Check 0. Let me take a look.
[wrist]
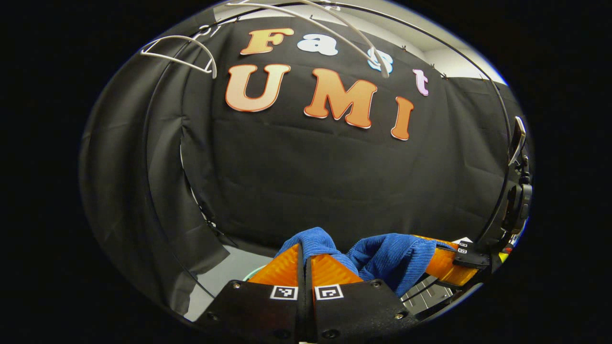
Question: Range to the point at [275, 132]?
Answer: approximately 27.8 inches

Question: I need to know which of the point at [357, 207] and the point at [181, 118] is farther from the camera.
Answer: the point at [357, 207]

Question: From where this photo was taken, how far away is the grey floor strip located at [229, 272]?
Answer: approximately 28.8 inches

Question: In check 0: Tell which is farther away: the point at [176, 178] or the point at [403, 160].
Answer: the point at [403, 160]

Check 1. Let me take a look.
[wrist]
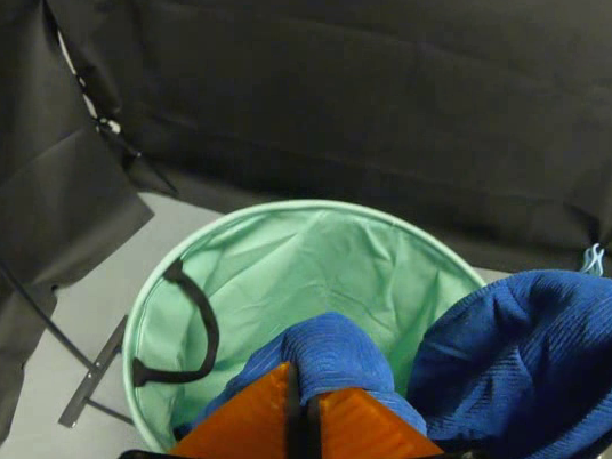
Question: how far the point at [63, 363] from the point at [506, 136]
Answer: approximately 47.4 inches

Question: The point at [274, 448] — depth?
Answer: approximately 3.3 inches

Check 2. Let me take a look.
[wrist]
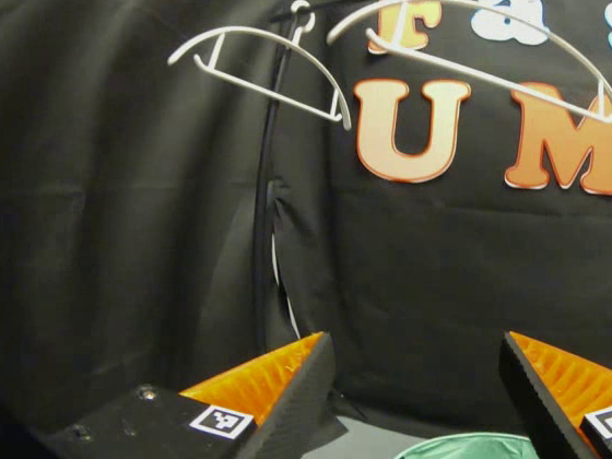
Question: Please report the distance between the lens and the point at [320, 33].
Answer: approximately 37.2 inches

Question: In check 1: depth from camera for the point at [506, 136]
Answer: approximately 29.2 inches

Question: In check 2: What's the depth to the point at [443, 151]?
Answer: approximately 32.2 inches

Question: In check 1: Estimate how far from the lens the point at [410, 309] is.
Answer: approximately 18.1 inches

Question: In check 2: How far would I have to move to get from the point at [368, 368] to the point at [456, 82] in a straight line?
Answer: approximately 40.5 inches

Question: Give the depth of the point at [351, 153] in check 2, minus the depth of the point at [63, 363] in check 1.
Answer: 11.8 inches

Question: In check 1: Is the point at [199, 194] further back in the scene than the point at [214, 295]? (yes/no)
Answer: yes

